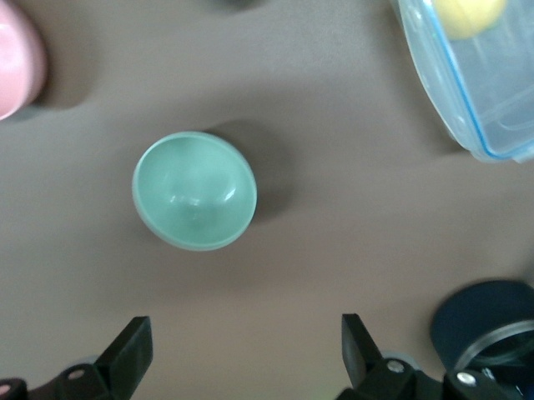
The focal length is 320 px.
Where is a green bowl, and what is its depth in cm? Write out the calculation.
Position in the image: (193, 185)
Edge pixels: (133, 191), (256, 191)
Size in the image = 256 − 133 = 123 px
Actual size ≈ 13.9 cm
Distance from the camera = focal length × actual size / size in the image = 320 × 13.9 / 123 = 36.2 cm
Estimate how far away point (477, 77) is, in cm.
31.4
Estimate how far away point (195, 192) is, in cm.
40.4
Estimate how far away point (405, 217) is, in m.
0.406
